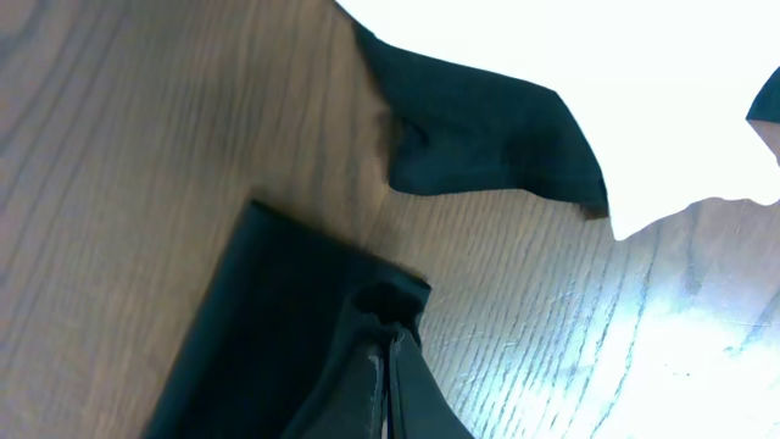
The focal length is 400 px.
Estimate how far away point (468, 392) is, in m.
0.23
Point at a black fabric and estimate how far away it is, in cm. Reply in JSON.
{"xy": [491, 134], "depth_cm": 21.2}
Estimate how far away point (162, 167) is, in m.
0.25
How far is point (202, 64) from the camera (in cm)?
24.6
